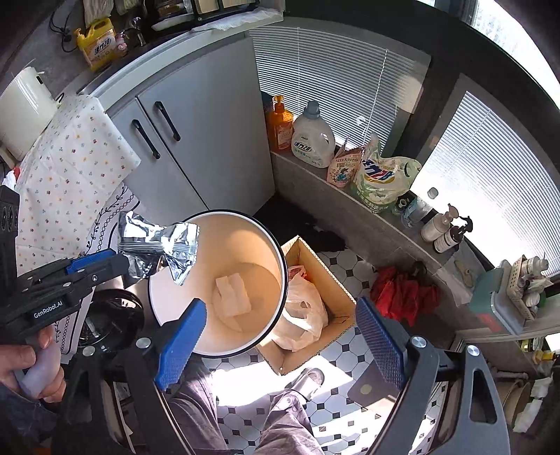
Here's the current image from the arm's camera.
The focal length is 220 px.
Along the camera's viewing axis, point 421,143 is 47 centimetres out.
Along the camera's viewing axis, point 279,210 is 107 centimetres out.
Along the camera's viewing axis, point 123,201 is 39 centimetres out.
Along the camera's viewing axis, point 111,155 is 29 centimetres out.
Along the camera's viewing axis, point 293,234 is 104 centimetres out.
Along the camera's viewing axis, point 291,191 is 97 centimetres out.
